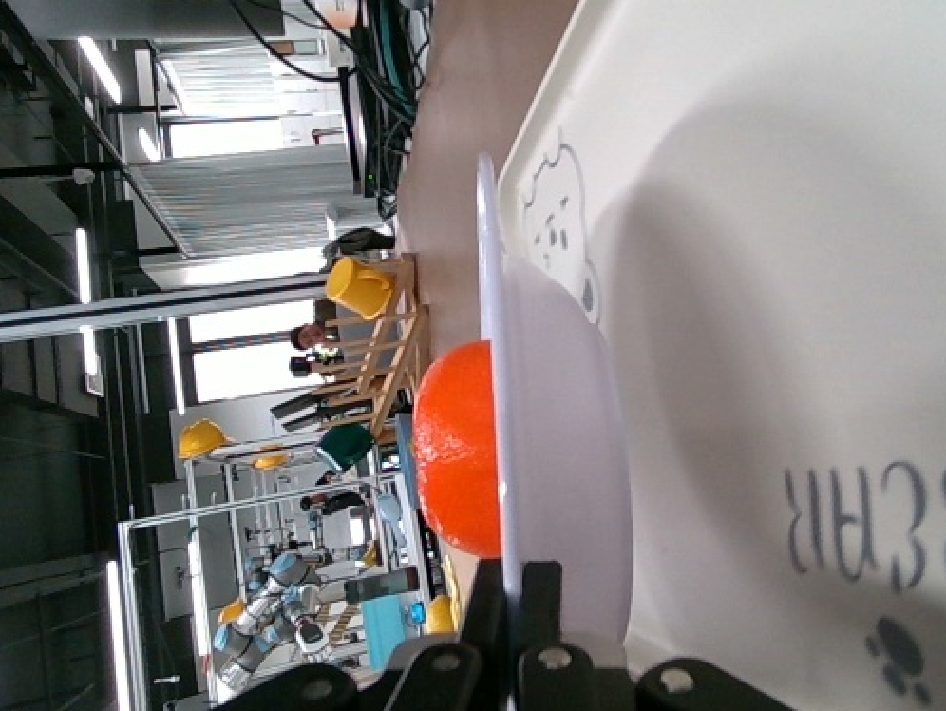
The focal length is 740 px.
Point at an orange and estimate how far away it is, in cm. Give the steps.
Location: (453, 417)
Endpoints: (450, 352), (460, 547)
Span in pixels = √((460 - 450)² + (547 - 352)²) = 195 px
Actual span ≈ 6.2 cm
Distance from the camera = focal length · actual span / span in pixels = 740 · 6.2 / 195 = 23.5 cm
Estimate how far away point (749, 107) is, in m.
0.202
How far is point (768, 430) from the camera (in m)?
0.215
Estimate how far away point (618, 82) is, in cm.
28.3
